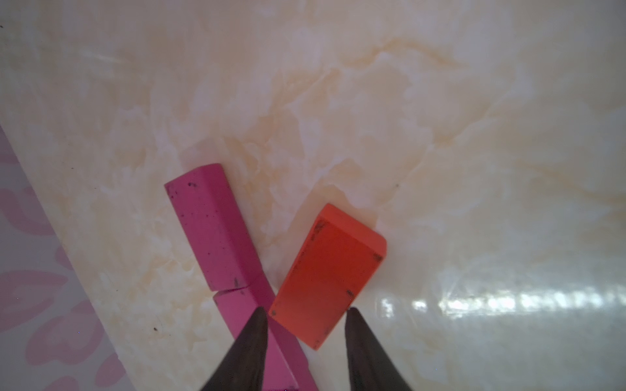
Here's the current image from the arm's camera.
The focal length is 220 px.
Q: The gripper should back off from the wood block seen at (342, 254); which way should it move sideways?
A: left
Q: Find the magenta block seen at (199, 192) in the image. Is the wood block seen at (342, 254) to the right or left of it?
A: right
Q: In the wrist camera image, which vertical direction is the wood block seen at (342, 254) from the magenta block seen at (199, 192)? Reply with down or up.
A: down
